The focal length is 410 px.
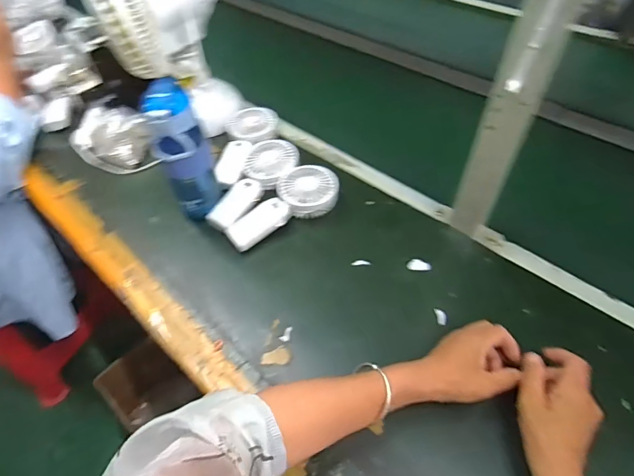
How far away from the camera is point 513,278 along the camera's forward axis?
581 millimetres

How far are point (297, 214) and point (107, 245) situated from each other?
0.302 m

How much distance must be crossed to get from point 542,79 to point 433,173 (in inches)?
15.01

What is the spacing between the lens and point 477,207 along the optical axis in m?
0.577

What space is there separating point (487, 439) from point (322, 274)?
0.268 m

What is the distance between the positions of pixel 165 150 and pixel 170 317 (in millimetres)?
226

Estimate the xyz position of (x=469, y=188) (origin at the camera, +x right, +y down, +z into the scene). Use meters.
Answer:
(0.200, -0.067, 0.567)

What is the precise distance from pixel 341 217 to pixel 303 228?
0.062 metres

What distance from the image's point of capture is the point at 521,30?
1.335 ft

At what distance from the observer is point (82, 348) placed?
4.022 feet

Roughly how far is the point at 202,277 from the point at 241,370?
174mm

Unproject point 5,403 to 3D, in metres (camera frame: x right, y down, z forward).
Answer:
(-0.916, 0.483, 1.177)

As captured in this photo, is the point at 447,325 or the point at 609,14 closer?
the point at 447,325

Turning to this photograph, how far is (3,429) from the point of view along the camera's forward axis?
1146 mm

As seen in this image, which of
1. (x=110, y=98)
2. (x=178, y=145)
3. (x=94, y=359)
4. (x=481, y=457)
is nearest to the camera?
(x=481, y=457)

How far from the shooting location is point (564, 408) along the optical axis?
43.1 cm

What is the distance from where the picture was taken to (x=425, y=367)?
44.0 cm

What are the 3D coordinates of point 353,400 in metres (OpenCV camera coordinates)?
(0.034, 0.159, 0.427)

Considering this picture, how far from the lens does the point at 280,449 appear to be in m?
0.370

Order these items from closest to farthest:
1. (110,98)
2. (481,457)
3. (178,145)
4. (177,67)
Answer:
(481,457) < (178,145) < (177,67) < (110,98)

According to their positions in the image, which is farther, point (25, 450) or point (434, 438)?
point (25, 450)

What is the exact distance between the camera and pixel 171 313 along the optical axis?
55.2cm

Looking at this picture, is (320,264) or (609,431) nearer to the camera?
(609,431)
